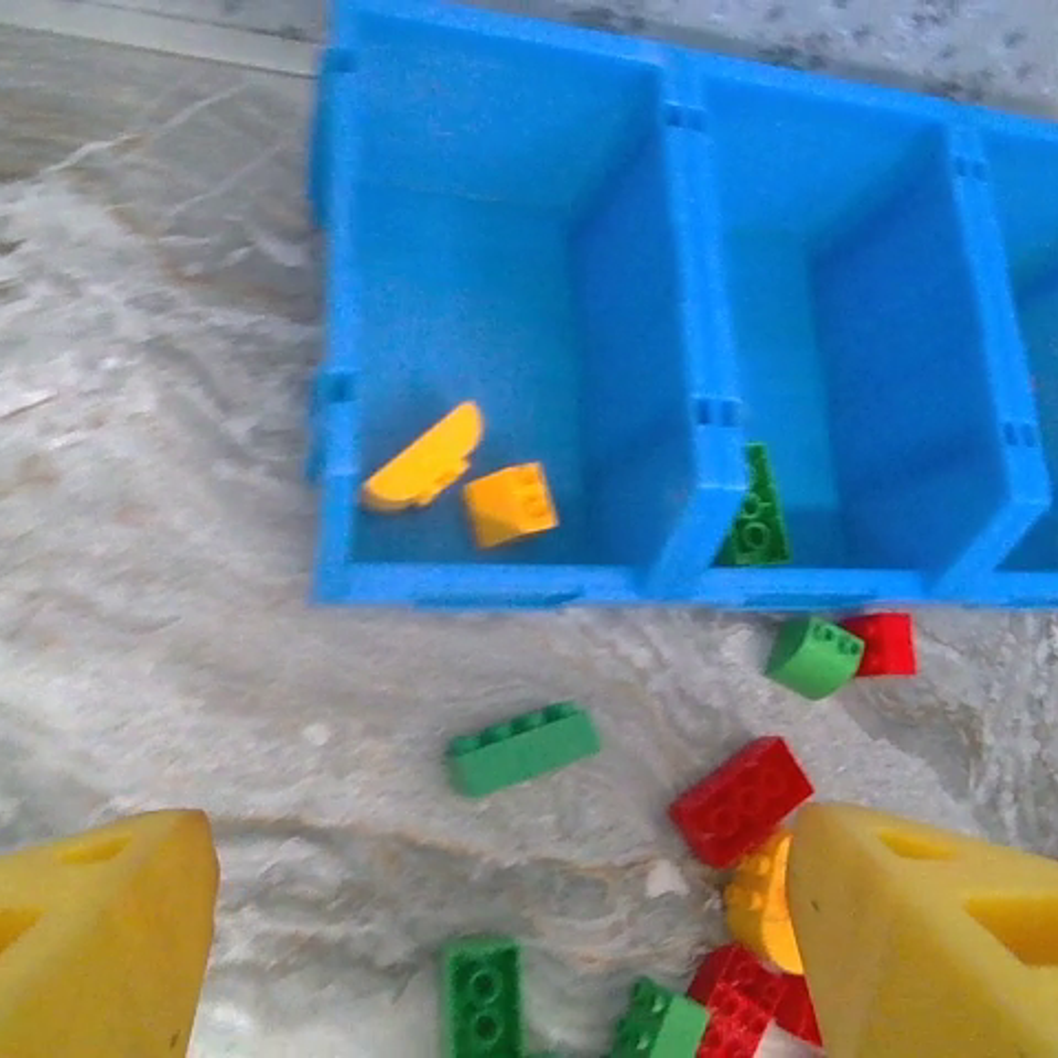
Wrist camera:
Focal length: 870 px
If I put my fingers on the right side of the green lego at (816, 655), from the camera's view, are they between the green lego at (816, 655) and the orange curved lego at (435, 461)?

no

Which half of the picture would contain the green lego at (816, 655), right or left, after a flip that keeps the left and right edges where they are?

right

